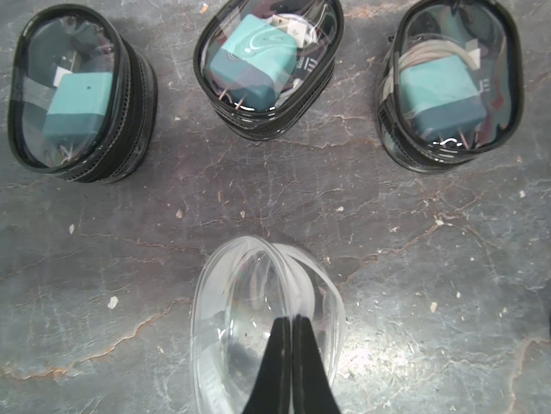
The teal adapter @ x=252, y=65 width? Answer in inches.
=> Maybe 1.8in.
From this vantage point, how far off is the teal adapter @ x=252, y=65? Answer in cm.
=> Looks like 14.4cm.
